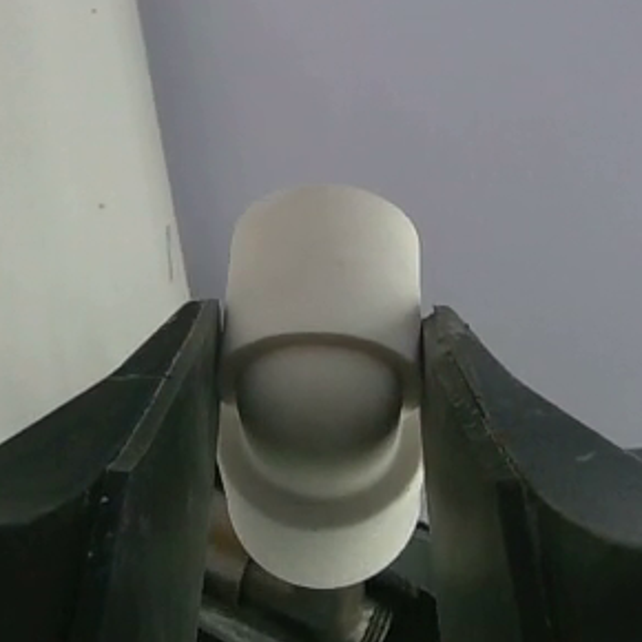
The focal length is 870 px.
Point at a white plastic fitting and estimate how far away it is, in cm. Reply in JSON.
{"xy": [322, 381], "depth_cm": 12.9}
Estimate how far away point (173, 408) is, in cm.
10.0
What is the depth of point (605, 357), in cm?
79.8
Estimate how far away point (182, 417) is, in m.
0.10
